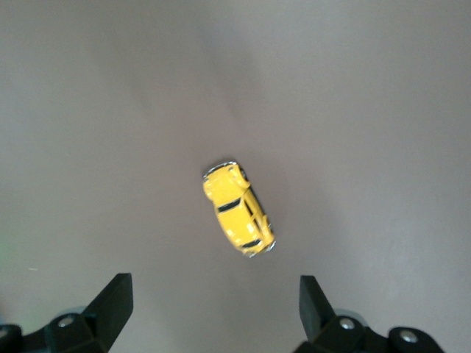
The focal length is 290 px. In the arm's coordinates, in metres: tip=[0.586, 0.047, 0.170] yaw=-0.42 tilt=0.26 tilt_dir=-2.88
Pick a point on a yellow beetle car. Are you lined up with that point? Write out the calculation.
Yellow beetle car: pixel (244, 222)
Going straight down, the gripper lands at: (256, 189)
Error right in the picture ≈ -0.008 m
Error up in the picture ≈ -0.024 m
Picture right, in the arm's axes = (cos(yaw), sin(yaw)) = (cos(-0.42), sin(-0.42)) = (0.913, -0.408)
Picture up, in the arm's axes = (-sin(yaw), cos(yaw)) = (0.408, 0.913)
Move = error right * picture right + error up * picture up = -0.008 * (0.913, -0.408) + (-0.024) * (0.408, 0.913) = (-0.017, -0.019) m
Goal = tip + move = (0.586, 0.047) + (-0.017, -0.019) = (0.569, 0.028) m
Length of the move = sqrt((-0.017)^2 + (-0.019)^2) = 0.025 m
Lined up (within 0.02 m)? 0.025 >= 0.02, so no
